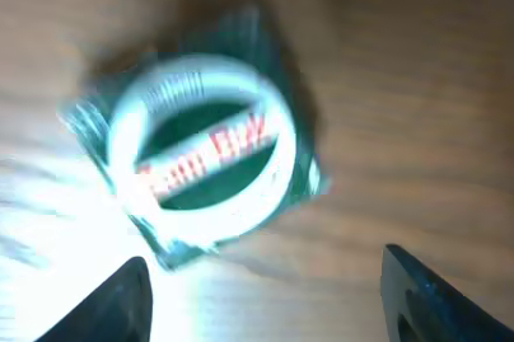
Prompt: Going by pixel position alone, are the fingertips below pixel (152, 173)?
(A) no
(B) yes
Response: (B)

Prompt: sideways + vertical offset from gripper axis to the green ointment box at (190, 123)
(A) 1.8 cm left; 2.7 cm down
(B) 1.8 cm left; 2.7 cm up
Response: (B)

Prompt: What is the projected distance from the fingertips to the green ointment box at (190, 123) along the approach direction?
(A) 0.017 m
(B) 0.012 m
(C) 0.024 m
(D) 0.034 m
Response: (D)

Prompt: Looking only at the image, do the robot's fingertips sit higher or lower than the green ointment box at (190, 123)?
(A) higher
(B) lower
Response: (B)

